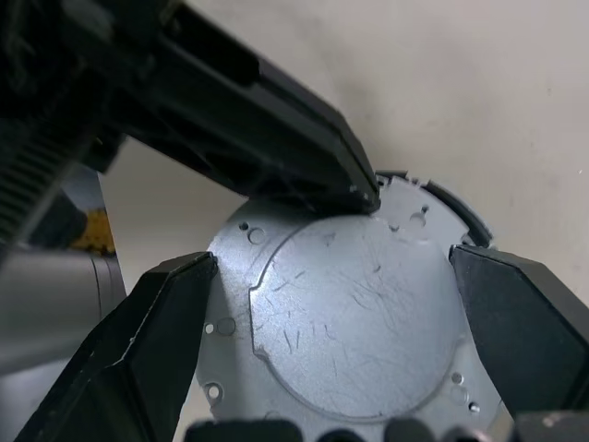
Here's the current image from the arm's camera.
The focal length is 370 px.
What's the depth to point (x=208, y=161)?
1) 8.8 cm
2) 15.4 cm
3) 26.9 cm
Answer: 1
What's the depth to the lid near (x=355, y=309)?
1) 9.5 cm
2) 14.2 cm
Answer: 1
What's the depth to point (x=238, y=417)?
1) 9.0 cm
2) 6.4 cm
Answer: 1
What's the depth to point (x=525, y=348)?
1) 11.1 cm
2) 4.6 cm
3) 17.3 cm
4) 7.1 cm
Answer: 4
What's the depth to point (x=153, y=22)?
1) 12.6 cm
2) 6.2 cm
Answer: 2
